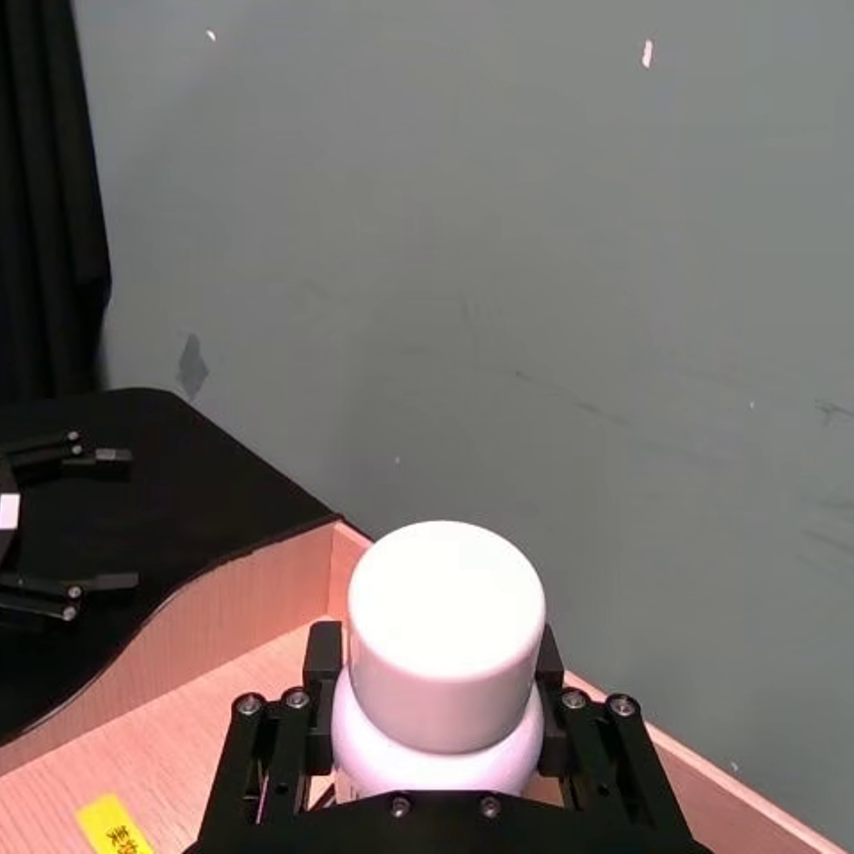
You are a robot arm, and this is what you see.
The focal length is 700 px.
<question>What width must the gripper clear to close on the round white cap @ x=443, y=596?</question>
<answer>32 mm</answer>
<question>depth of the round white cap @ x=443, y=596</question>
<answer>123 mm</answer>
